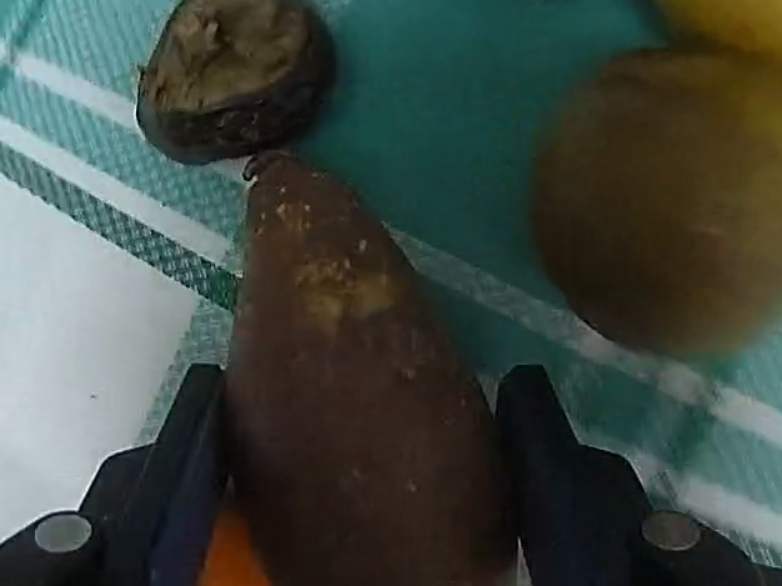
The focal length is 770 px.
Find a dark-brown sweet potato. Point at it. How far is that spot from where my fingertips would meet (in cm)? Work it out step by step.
Where the fingertips would meet: at (367, 401), depth ≈ 12.9 cm
Dark-brown sweet potato: at (366, 461), depth ≈ 9.7 cm
Forward = object depth - fingertip depth = 9.7 - 12.9 = -3.2 cm
Right of the fingertips ≈ 0.0 cm
Down from the fingertips ≈ -0.1 cm
Straight-line distance = sqrt(forward^2 + right^2 + down^2) = sqrt((-3.2)^2 + 0.0^2 + (-0.1)^2) = 3.2 cm
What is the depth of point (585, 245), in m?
0.10
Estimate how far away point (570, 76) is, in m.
0.14
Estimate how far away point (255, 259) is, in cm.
12.2
